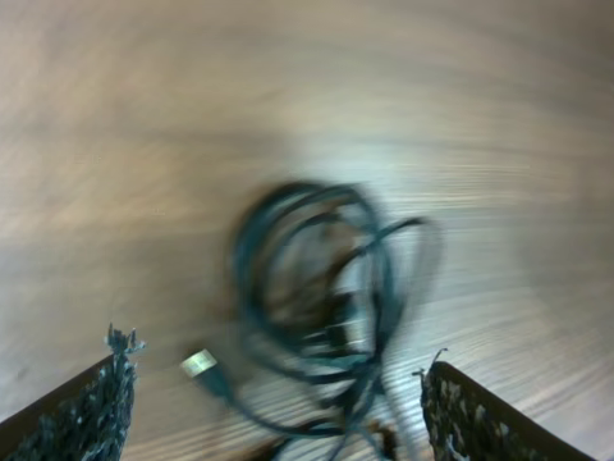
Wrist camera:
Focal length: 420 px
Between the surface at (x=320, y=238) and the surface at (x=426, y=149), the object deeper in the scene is the surface at (x=426, y=149).
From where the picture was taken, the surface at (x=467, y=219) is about 39 centimetres away.
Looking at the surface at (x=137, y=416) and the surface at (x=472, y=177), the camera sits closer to the surface at (x=137, y=416).
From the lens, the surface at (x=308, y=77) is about 28 centimetres away.
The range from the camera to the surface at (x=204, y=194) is 24 centimetres.
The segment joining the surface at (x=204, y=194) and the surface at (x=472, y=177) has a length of 26 centimetres.
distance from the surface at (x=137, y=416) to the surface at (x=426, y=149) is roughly 28 centimetres
